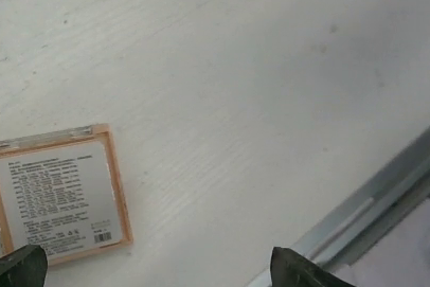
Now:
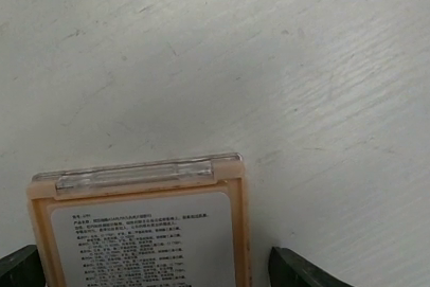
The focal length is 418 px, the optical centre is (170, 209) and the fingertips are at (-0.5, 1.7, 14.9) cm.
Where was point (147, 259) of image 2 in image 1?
[58, 188]
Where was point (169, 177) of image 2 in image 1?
[67, 134]
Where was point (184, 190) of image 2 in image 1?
[77, 141]
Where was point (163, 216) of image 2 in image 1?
[66, 158]
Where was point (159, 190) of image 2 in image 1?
[62, 142]
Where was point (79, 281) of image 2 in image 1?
[15, 209]
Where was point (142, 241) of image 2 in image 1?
[54, 177]
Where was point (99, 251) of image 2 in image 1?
[27, 186]
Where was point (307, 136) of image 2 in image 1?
[141, 112]
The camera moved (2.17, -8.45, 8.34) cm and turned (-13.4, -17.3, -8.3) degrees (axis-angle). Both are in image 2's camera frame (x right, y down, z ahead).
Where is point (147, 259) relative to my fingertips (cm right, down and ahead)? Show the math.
In image 1: (58, 188)
Lens distortion: small
Corrected for the turn = (58, 188) rotated by (13.4, 17.3, 8.3) degrees = (196, 82)
Shift in y = 82 - 259 = -177 px
Pixels from centre = 82 - 209 = -127 px
Depth = (focal length * move down - pixels from centre * move ahead) / shift = (418 * (-8.45) - (-127) * 8.34) / (-177) = (-3532.1 - (-1059.18)) / (-177) = -2472.92 / (-177) = 14.0 cm
Right of the camera = (x - centre x) * depth / focal length = (147 - 170) * 14.0 / 418 = -0.8 cm
Down from the camera = (y - centre y) * depth / focal length = (259 - 209) * 14.0 / 418 = 1.7 cm
Offset = (right, down, depth) - fingertips = (-0.8, 1.7, 14.0) - (-0.5, 1.7, 14.9) = (-0.3, 0.0, -0.9) cm
Between the fingers? yes
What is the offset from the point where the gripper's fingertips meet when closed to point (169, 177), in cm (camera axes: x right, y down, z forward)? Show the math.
In image 1: (67, 134)
Lens distortion: small
Corrected for the turn = (67, 134) rotated by (13.4, 17.3, 8.3) degrees = (212, 24)
Shift in y = 24 - 177 = -153 px
Pixels from centre = 24 - 209 = -185 px
Depth = (focal length * move down - pixels from centre * move ahead) / shift = (418 * (-8.45) - (-185) * 8.34) / (-153) = (-3532.1 - (-1542.9)) / (-153) = -1989.2 / (-153) = 13.0 cm
Right of the camera = (x - centre x) * depth / focal length = (169 - 170) * 13.0 / 418 = 0.0 cm
Down from the camera = (y - centre y) * depth / focal length = (177 - 209) * 13.0 / 418 = -1.0 cm
Offset = (right, down, depth) - fingertips = (0.0, -1.0, 13.0) - (-0.5, 1.7, 14.9) = (0.5, -2.7, -1.9) cm
Between the fingers? no
